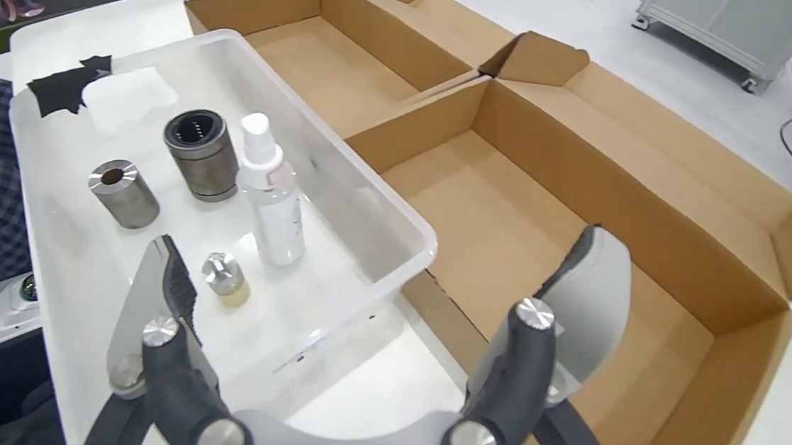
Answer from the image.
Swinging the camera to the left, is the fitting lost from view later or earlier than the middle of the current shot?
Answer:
Later
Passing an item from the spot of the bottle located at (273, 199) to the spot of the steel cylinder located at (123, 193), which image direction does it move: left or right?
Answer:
Left
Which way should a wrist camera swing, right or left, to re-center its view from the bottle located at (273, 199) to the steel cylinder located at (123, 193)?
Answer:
Left
